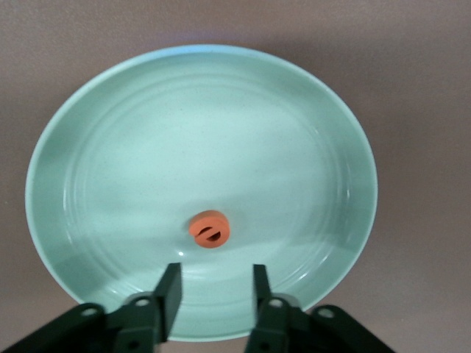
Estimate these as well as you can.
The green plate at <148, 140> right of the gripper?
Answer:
Nope
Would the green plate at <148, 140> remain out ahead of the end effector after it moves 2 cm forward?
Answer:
Nope
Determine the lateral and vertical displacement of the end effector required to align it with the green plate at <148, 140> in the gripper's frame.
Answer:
Left by 3.9 cm, then up by 8.1 cm
